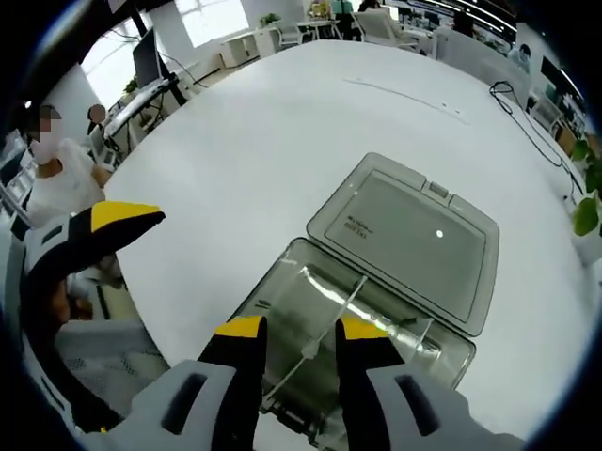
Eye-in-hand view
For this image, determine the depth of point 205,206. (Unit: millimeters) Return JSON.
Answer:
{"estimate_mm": 231}
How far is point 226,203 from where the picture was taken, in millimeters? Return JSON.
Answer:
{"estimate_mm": 226}
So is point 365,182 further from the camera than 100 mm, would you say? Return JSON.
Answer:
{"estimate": true}
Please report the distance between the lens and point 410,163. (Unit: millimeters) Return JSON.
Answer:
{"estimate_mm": 209}
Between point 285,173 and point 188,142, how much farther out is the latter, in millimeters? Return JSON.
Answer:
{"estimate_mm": 92}
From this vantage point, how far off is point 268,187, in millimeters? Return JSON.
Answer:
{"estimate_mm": 225}
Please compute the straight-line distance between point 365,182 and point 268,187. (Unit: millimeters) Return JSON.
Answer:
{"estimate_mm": 110}
